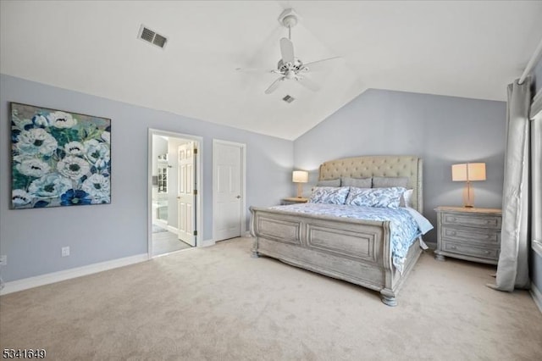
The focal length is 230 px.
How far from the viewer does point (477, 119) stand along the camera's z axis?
3.78 meters

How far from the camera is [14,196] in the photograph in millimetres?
2600

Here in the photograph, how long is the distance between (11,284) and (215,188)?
292cm

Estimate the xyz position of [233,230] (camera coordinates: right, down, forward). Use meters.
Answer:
(-0.83, 1.09, 5.04)

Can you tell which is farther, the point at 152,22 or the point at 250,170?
the point at 250,170

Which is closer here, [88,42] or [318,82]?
[88,42]

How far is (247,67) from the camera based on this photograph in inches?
134

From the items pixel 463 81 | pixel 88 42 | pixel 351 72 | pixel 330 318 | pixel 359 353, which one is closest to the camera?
pixel 359 353

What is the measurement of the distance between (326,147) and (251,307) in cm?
427

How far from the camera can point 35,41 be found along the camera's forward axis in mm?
2373

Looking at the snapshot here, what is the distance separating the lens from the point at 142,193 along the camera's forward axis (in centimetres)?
361

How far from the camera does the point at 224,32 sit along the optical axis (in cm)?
272

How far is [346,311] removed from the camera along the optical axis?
7.28 feet

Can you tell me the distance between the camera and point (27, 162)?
8.74 ft

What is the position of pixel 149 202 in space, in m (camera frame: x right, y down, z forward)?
(-1.95, 0.36, 3.68)

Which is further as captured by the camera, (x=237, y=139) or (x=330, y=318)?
(x=237, y=139)

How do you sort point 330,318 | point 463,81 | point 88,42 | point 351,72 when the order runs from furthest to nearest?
point 351,72 → point 463,81 → point 88,42 → point 330,318

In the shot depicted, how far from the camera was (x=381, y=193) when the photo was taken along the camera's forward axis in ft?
12.6

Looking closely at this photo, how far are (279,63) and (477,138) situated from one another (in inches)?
139

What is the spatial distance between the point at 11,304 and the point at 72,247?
767mm

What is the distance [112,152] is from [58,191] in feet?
2.61

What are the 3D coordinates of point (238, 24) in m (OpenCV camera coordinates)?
(-0.38, -1.80, 2.64)

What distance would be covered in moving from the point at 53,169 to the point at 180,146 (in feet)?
7.40
